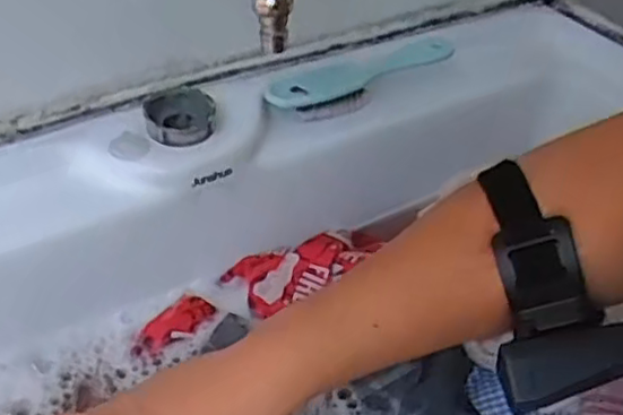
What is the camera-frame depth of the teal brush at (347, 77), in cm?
60.5
